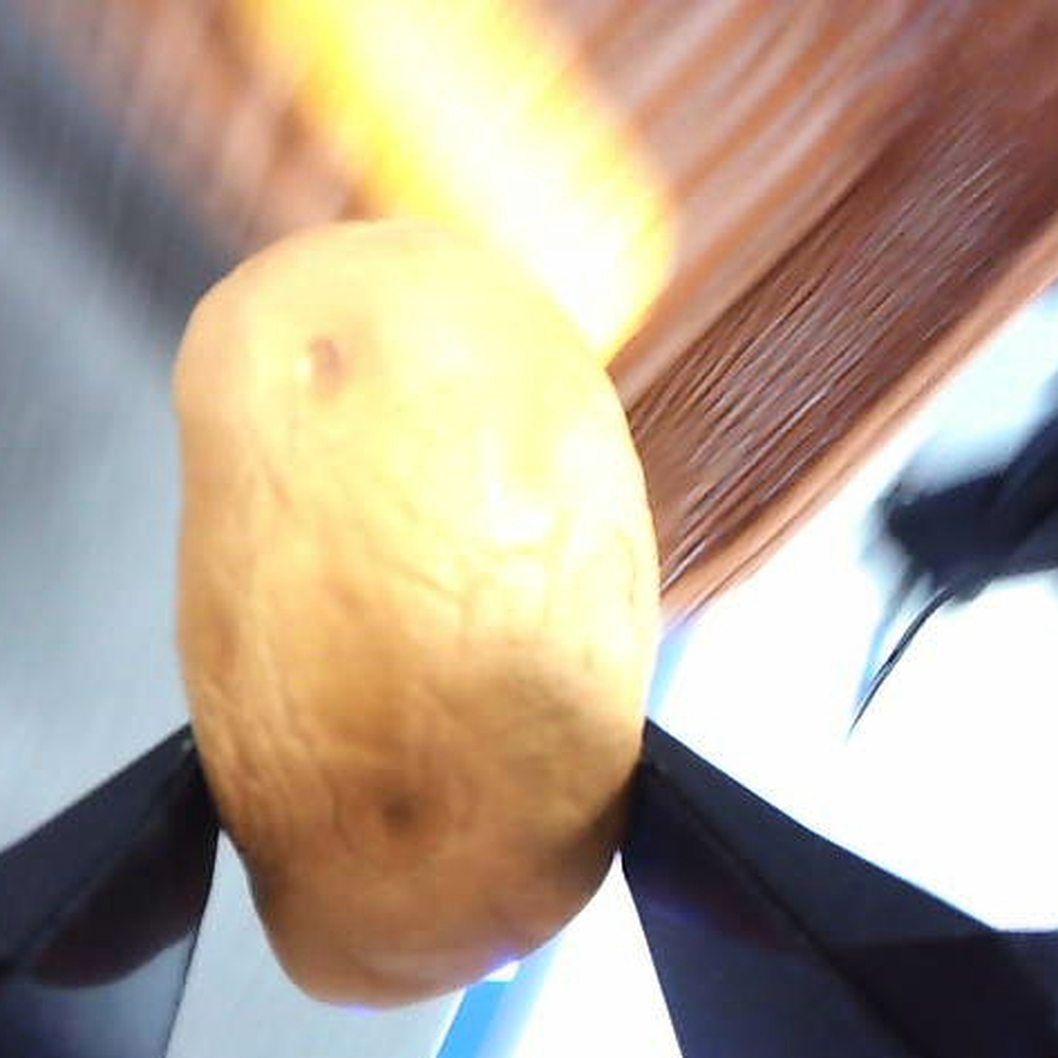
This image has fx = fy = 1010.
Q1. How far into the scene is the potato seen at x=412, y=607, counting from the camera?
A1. 3.9 inches

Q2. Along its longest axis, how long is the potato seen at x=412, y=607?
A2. 3.6 inches

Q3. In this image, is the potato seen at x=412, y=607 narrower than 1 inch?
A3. nope

